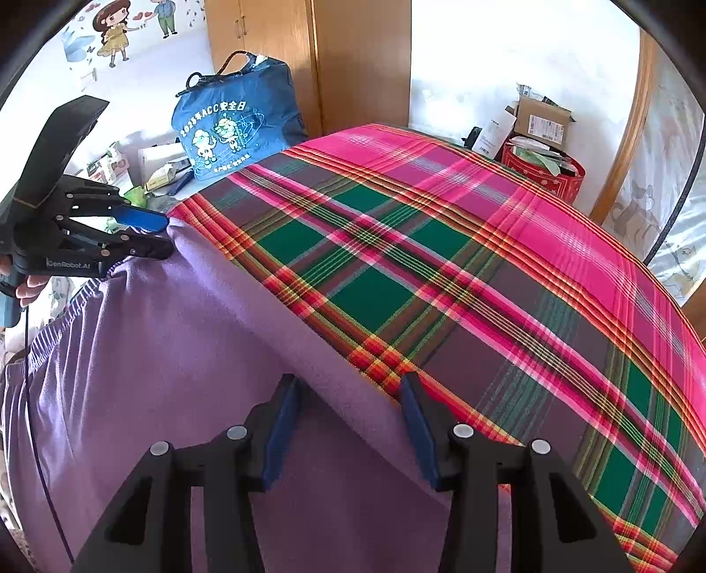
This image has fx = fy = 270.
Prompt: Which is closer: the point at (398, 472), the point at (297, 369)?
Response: point at (398, 472)

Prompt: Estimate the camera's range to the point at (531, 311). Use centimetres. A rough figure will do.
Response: 15

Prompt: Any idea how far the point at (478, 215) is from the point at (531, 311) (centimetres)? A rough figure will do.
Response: 10

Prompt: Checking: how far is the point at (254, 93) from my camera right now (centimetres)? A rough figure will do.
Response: 41

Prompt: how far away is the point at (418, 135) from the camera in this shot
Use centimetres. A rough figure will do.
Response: 31

